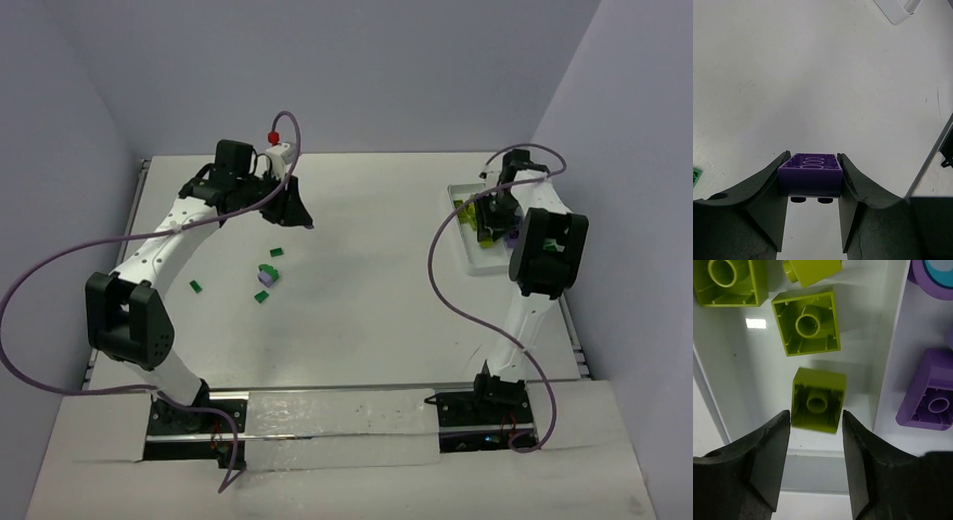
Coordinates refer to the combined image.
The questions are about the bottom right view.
Prompt: depth of the yellow-green tray near (742,368)
A) 6.3 inches
B) 9.5 inches
C) 2.7 inches
D) 4.1 inches
Response: A

Prompt: depth of the yellow-green brick near (818,399)
A) 9.7 inches
B) 5.7 inches
Response: B

Prompt: depth of the point at (890,345)
A) 4.2 inches
B) 6.4 inches
Response: A

Prompt: depth of the point at (696,413)
A) 5.5 inches
B) 7.7 inches
Response: B

Prompt: depth of the point at (709,429)
A) 8.2 inches
B) 4.1 inches
Response: A

Prompt: depth of the point at (894,347)
A) 1.4 inches
B) 5.5 inches
C) 10.9 inches
D) 2.8 inches
Response: B

Prompt: I need to know which of the point at (775,435) and the point at (928,405) is farther from the camera.
A) the point at (928,405)
B) the point at (775,435)
Response: A

Prompt: What's the range from the camera to the point at (704,432)?
A) 3.8 inches
B) 8.4 inches
Response: B

